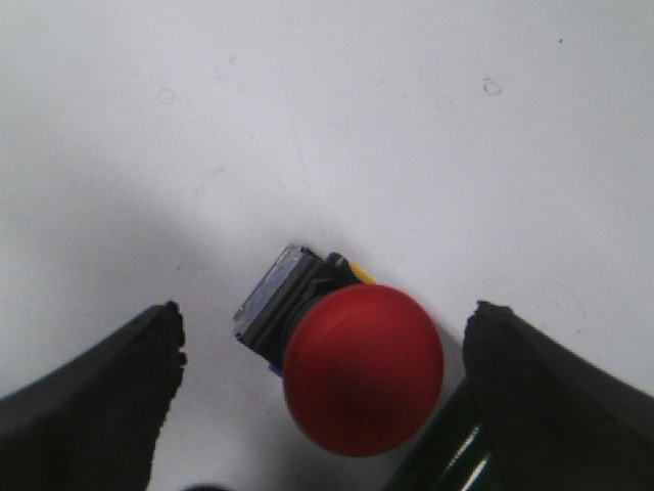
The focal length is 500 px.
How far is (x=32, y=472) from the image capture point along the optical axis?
6.3 cm

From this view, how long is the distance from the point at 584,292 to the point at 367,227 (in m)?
0.108

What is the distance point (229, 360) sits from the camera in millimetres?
179

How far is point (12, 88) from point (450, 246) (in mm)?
163

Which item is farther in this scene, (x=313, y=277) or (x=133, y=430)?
(x=313, y=277)

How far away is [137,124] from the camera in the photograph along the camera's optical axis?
6.57 inches

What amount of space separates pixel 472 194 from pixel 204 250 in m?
0.109

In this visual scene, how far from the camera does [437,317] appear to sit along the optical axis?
204 mm

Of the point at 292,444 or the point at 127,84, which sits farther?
the point at 292,444

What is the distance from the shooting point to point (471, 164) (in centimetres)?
20.6

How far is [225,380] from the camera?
0.587ft

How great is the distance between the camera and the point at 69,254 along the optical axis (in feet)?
0.532

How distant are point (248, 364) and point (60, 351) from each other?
0.061 m

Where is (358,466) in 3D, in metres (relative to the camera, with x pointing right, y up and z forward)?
(0.012, -0.094, 0.194)

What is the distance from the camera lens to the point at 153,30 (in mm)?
168

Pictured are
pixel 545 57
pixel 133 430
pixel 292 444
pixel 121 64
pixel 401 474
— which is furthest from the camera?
pixel 545 57

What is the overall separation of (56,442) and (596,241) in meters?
0.224

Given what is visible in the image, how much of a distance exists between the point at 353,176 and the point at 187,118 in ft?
0.207

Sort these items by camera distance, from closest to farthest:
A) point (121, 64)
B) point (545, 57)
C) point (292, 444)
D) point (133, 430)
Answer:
point (133, 430)
point (121, 64)
point (292, 444)
point (545, 57)

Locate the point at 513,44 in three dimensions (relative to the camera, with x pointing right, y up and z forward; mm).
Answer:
(77, 74, 210)

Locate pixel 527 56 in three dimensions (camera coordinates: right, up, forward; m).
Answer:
(0.084, 0.070, 0.213)

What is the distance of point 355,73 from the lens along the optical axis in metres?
0.190

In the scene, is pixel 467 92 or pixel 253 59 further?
pixel 467 92
